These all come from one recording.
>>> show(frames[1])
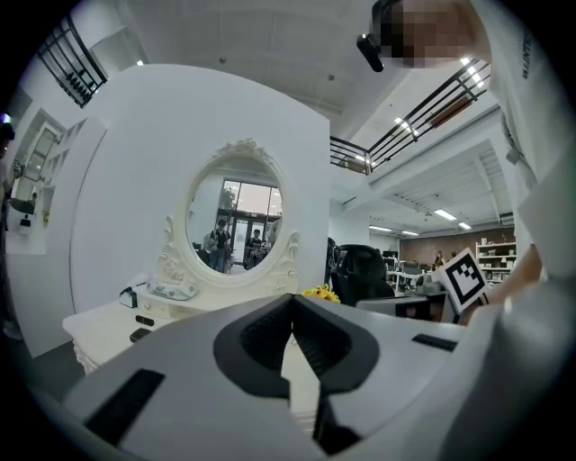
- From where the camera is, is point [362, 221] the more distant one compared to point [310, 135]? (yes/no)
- Yes.
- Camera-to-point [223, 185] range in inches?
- Approx. 24.3in.
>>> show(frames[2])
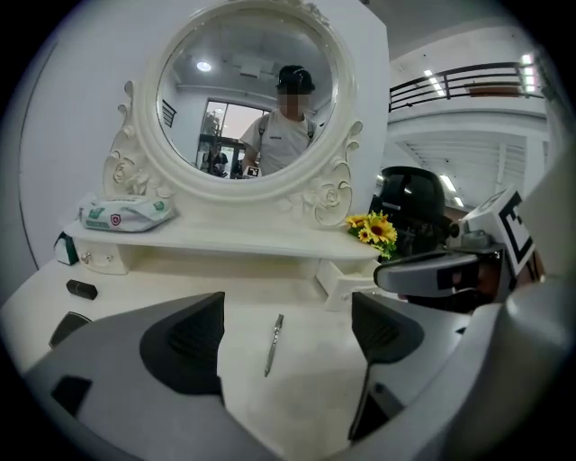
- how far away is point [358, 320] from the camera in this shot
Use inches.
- Approx. 3.4in.
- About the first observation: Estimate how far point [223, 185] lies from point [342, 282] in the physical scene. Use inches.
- Approx. 31.3in.
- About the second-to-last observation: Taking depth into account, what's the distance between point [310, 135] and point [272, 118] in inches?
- Approx. 10.2in.
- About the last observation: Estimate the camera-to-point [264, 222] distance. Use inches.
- Approx. 12.6in.
